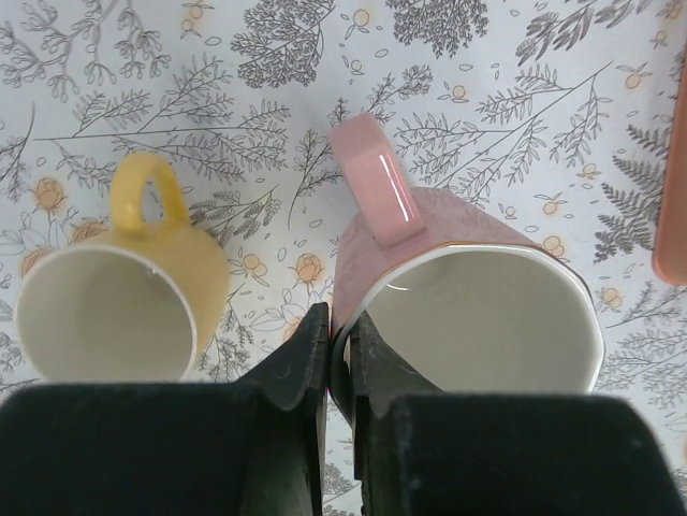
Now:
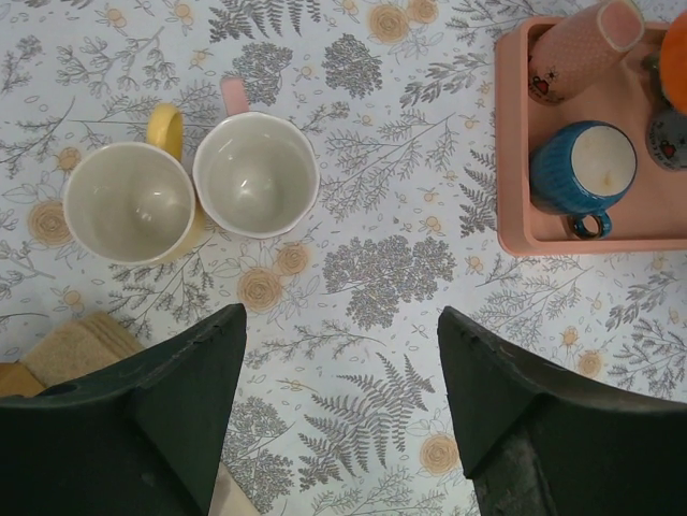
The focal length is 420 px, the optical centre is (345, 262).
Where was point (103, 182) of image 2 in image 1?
[75, 275]
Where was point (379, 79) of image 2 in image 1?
[483, 16]
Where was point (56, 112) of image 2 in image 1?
[16, 129]
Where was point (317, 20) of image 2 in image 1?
out of view
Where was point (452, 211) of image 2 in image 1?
[585, 225]
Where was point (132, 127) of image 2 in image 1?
[118, 141]
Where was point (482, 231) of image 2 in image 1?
[628, 252]
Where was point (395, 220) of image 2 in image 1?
hidden
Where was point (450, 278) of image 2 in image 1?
hidden
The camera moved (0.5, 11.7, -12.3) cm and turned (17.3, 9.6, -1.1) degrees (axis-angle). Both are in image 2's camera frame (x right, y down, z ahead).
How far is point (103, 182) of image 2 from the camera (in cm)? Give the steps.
Same point in image 1: (75, 275)
Lens distortion: small
With the camera's turn undone = (75, 275) rotated by (-17.3, -9.6, 1.1) degrees = (-61, 412)
Shift in y = 412 − 182 = 230 px
Pixels from centre = 412 − 262 = 150 px
Depth = (focal length × move down − pixels from centre × move ahead) / shift = (420 × 11.7 − 150 × (-12.3)) / 230 = (4914 − (-1845)) / 230 = 6759 / 230 = 29.4 cm
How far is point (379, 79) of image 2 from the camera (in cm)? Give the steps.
Same point in image 1: (483, 16)
Lens distortion: small
With the camera's turn undone = (483, 16) rotated by (-17.3, -9.6, 1.1) degrees = (400, 172)
Shift in y = 172 − 79 = 93 px
Pixels from centre = 172 − 262 = -90 px
Depth = (focal length × move down − pixels from centre × move ahead) / shift = (420 × 11.7 − (-90) × (-12.3)) / 93 = (4914 − 1107) / 93 = 3807 / 93 = 40.9 cm
